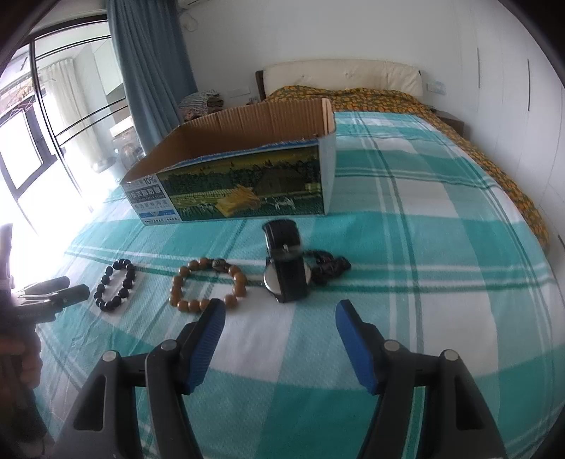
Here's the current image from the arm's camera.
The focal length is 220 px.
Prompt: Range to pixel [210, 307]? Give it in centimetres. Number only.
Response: 10.3

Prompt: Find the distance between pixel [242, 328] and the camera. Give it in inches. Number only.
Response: 6.1

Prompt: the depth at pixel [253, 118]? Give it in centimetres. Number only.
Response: 33.0

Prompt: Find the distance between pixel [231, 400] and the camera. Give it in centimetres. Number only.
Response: 11.5

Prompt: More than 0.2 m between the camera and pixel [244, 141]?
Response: Yes

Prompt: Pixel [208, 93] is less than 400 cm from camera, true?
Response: Yes

